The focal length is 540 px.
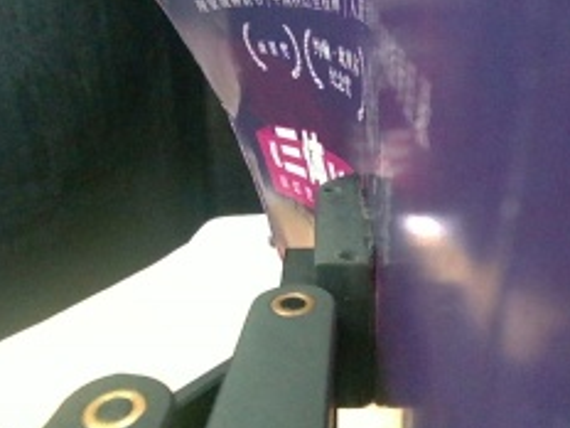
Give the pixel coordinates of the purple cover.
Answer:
(504, 138)

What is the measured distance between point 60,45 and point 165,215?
544 millimetres

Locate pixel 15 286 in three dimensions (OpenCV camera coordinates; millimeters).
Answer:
(-609, 163, 1293)

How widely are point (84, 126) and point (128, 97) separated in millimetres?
136

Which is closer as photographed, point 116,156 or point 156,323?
point 156,323

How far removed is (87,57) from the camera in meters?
1.266

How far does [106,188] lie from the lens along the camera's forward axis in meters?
1.399

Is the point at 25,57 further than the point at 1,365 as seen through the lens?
Yes

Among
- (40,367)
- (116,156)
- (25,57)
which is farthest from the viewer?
(116,156)

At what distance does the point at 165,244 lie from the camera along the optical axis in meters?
1.607

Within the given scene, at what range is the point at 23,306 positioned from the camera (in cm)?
131.8

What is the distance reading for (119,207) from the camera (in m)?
1.440

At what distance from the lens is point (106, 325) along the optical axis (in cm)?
59.9

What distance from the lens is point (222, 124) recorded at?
5.407 feet

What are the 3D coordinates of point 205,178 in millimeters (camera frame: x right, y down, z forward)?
(-237, -110, 1654)

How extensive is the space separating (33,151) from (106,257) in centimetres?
34.5

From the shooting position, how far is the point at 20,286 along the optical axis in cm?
130.2

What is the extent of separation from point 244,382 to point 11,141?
4.210 feet
